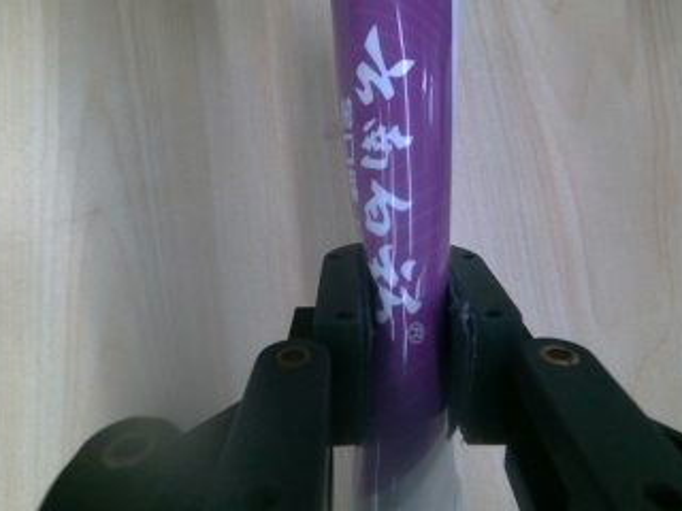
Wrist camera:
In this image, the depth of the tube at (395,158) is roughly 2.7 in.
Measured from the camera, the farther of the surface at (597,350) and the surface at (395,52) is the surface at (597,350).
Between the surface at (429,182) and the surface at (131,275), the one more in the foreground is the surface at (429,182).
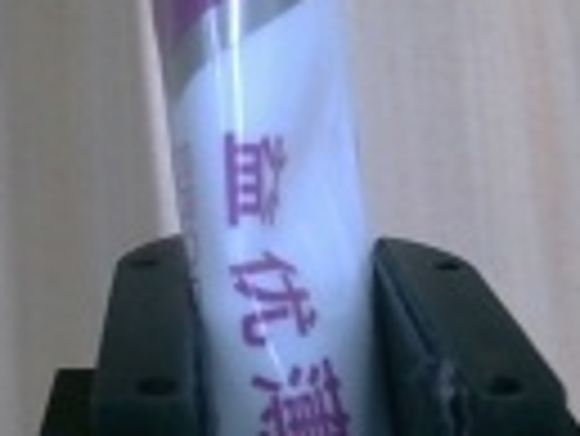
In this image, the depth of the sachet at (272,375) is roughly 3.5 in.
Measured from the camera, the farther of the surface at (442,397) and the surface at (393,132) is the surface at (393,132).
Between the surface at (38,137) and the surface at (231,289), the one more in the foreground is the surface at (231,289).
